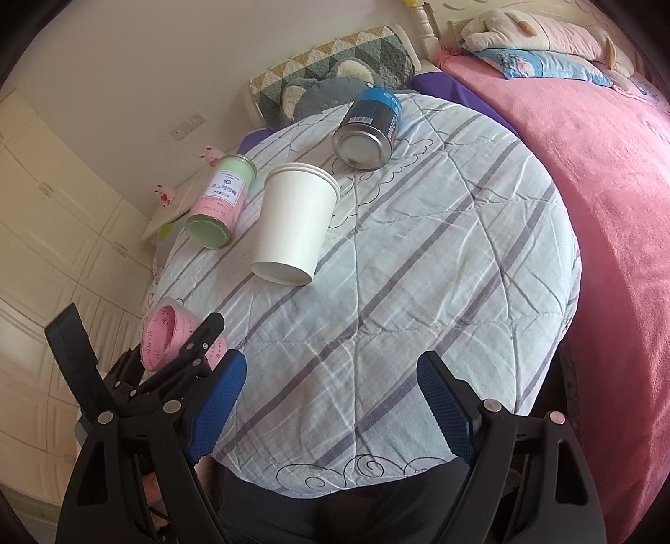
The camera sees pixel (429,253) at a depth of 183 millimetres.
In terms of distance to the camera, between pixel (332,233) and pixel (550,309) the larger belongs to pixel (332,233).
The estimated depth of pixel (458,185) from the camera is 201 millimetres.
